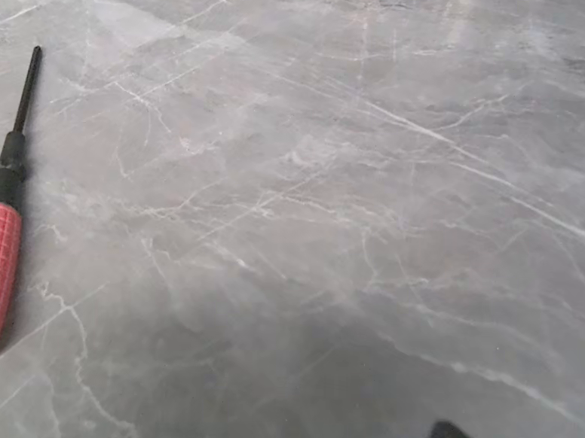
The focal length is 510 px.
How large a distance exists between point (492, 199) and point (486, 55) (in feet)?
0.264

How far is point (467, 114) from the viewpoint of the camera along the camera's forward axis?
247 mm

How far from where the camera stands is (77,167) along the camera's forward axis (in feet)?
0.687

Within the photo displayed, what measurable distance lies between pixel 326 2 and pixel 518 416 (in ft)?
0.650

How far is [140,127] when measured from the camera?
22.4cm

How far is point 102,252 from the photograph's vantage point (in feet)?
0.626

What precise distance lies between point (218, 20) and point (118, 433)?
0.197 metres

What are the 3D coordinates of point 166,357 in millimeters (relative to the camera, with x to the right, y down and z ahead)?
(-44, 44, 175)

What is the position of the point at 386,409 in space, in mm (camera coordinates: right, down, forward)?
(26, 54, 178)

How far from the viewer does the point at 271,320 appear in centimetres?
18.7

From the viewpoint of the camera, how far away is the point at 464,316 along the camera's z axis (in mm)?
197

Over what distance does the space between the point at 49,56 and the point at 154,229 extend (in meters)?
0.120

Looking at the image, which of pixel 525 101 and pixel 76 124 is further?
pixel 525 101

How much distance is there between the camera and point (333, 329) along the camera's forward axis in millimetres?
189

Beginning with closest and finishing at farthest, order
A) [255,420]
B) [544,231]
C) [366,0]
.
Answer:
[255,420] < [544,231] < [366,0]

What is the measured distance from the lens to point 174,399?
0.169 meters

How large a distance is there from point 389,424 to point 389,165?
95 millimetres

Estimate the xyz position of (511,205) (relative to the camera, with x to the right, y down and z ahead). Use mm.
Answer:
(79, -7, 224)

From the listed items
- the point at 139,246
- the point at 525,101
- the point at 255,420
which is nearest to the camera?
the point at 255,420

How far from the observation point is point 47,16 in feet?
0.851

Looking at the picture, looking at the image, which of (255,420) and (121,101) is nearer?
(255,420)

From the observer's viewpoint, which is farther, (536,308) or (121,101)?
(121,101)

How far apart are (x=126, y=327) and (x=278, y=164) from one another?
0.090 meters
